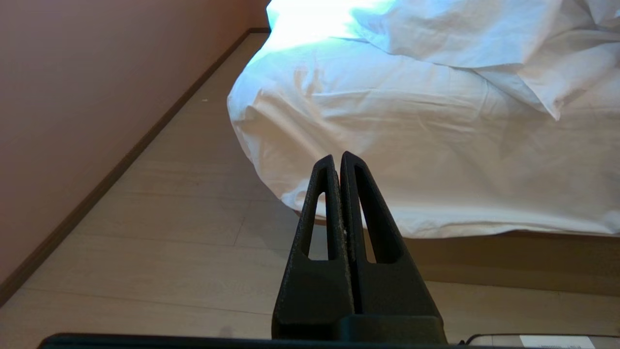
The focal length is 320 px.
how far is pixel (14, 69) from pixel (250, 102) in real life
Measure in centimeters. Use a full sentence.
The distance from pixel (250, 102) to pixel (14, 69) is 86 centimeters.
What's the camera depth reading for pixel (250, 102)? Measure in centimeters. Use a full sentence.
The photo places pixel (250, 102) at a depth of 51 centimeters.
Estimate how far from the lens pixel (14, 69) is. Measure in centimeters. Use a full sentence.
In this image, the depth of pixel (14, 69) is roughly 89 centimeters.
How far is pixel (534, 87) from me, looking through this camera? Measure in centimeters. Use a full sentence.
Along the camera's viewing axis, pixel (534, 87) is 42 centimeters out.
